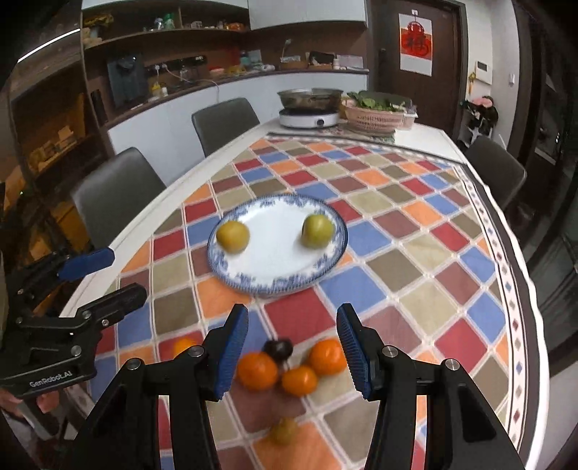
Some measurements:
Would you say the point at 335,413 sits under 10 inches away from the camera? Yep.
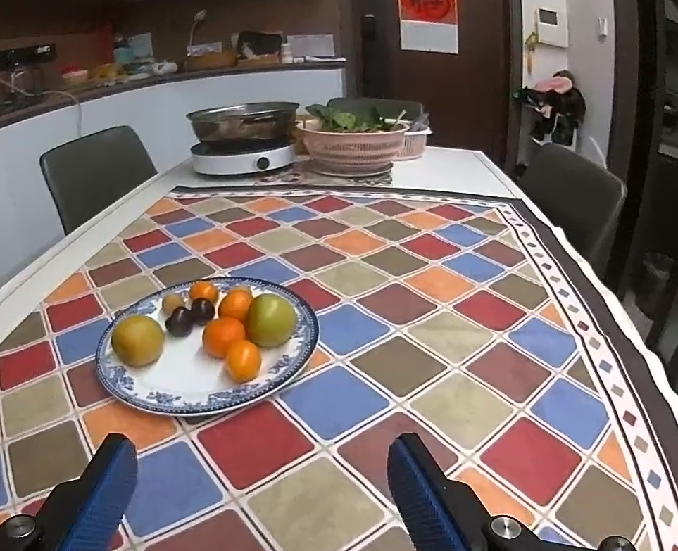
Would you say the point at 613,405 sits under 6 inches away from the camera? Nope.
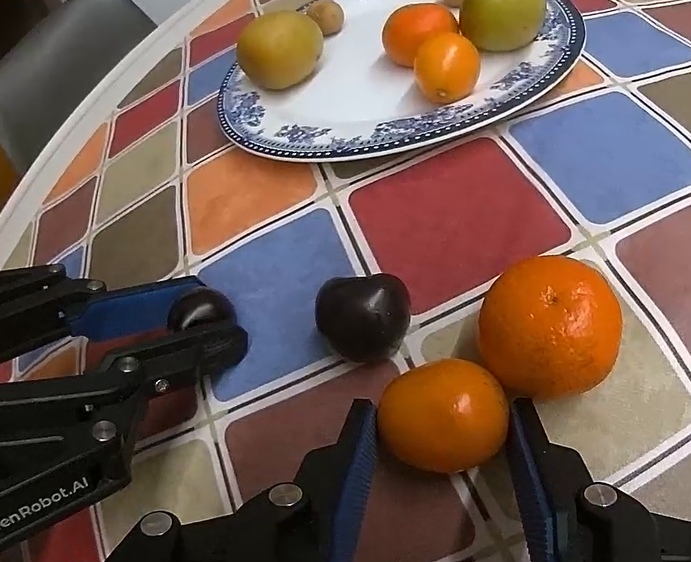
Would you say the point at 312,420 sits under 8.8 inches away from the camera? Yep.
